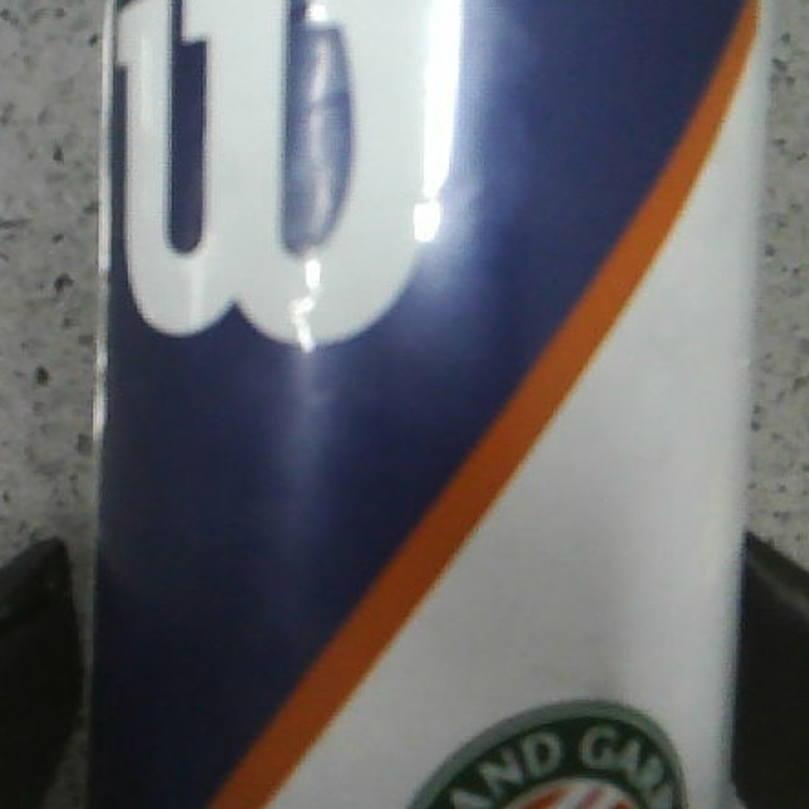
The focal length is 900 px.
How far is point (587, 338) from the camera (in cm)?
7.3
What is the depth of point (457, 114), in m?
0.070
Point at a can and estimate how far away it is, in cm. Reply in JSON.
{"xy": [433, 178], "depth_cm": 7.0}
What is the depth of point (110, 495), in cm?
8.6
